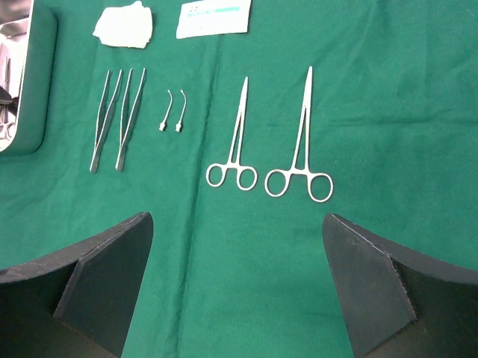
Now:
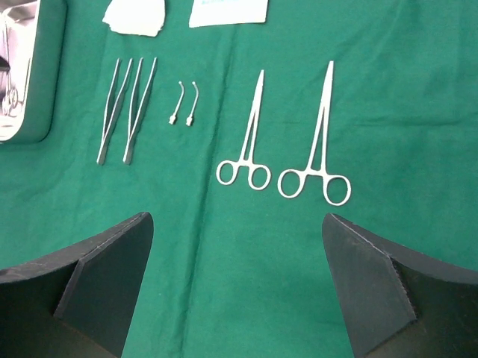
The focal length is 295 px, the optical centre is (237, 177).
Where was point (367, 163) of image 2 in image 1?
[347, 161]
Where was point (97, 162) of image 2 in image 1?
[90, 170]
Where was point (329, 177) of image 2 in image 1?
[313, 175]
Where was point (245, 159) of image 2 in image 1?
[232, 161]
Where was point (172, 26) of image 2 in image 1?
[160, 38]
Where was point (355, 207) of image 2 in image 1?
[338, 203]
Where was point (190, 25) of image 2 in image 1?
[177, 37]
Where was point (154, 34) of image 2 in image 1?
[143, 46]
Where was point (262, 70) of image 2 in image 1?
[246, 77]
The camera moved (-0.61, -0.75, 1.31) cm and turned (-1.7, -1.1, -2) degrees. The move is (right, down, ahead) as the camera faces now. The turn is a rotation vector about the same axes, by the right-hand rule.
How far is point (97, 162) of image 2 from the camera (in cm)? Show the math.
Match in image 1: (90, 170)
Lens distortion: small
Without the rotation = (90, 170) rotated by (1.7, 1.1, 2) degrees = (97, 156)
Shift in y = 156 − 162 = -6 px, too small to triangulate
Estimated depth ≈ 36.7 cm
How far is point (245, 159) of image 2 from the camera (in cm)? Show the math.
Match in image 1: (232, 161)
Lens distortion: small
Without the rotation = (232, 161) rotated by (1.7, 1.1, 2) degrees = (238, 152)
Shift in x = 238 − 245 = -7 px, too small to triangulate
Estimated depth ≈ 30.5 cm
